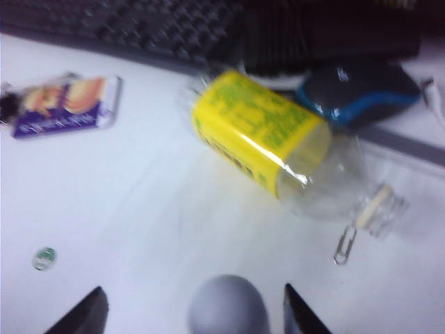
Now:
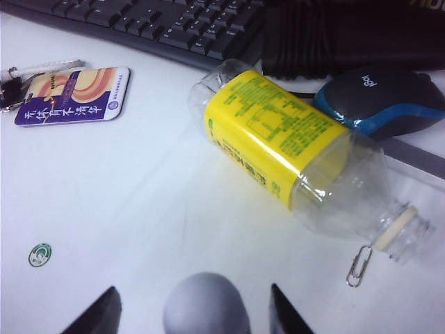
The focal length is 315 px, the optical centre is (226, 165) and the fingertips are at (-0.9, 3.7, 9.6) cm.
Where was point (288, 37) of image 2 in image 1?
[268, 38]
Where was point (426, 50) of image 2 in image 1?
[397, 42]
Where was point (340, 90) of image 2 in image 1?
[318, 86]
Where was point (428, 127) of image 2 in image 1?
[400, 113]
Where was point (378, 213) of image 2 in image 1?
[358, 194]
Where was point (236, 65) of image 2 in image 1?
[219, 68]
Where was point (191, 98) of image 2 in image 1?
[179, 101]
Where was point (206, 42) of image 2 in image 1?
[190, 47]
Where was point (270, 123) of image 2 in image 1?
[253, 119]
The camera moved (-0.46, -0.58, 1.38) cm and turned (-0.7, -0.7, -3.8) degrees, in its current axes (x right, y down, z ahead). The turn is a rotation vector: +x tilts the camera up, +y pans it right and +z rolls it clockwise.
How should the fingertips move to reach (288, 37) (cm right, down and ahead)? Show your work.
Match in image 1: (268, 38)
Lens distortion: small
With the camera's turn undone = (268, 38) rotated by (0.7, 0.7, 3.8) degrees = (281, 36)
Disparity in x = 281 - 288 = -7 px, too small to triangulate
Estimated depth ≈ 27.5 cm
Right of the camera = (x - centre x) · depth / focal length = (288 - 226) · 27.5 / 315 = 5.4 cm
Down from the camera = (y - centre y) · depth / focal length = (37 - 165) · 27.5 / 315 = -11.2 cm
Offset = (right, down, depth) - fingertips = (5.4, -11.2, 27.5) - (-0.9, 3.7, 9.6) = (6.3, -14.9, 17.9) cm
Between the fingers? no
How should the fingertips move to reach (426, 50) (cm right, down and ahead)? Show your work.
Match in image 1: (397, 42)
Lens distortion: small, but the shift is too small to rely on once the turn is undone
Estimated depth ≈ 24.6 cm
Right of the camera = (x - centre x) · depth / focal length = (426 - 226) · 24.6 / 315 = 15.6 cm
Down from the camera = (y - centre y) · depth / focal length = (50 - 165) · 24.6 / 315 = -9.0 cm
Offset = (right, down, depth) - fingertips = (15.6, -9.0, 24.6) - (-0.9, 3.7, 9.6) = (16.5, -12.7, 15.0) cm
Between the fingers? no
